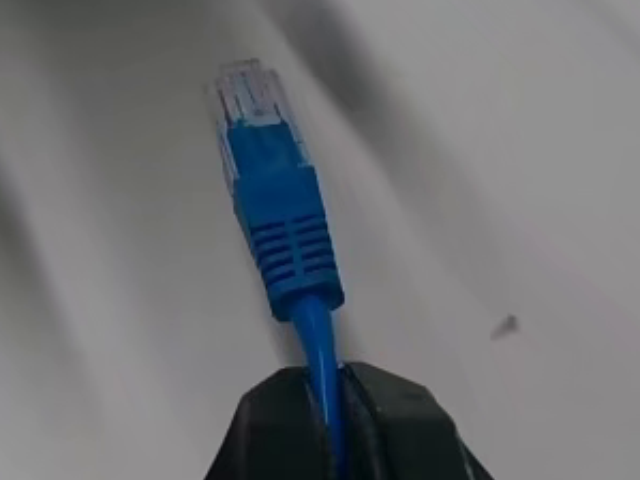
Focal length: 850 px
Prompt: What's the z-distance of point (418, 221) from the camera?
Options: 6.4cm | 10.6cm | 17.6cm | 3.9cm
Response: 17.6cm

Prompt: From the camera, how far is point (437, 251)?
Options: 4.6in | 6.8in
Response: 6.8in

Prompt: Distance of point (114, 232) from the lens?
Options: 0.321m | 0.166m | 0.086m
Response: 0.166m

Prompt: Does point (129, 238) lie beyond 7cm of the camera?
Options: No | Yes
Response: Yes

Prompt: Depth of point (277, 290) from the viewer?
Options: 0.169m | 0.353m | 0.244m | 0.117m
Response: 0.117m

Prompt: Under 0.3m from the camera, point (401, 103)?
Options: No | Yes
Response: Yes

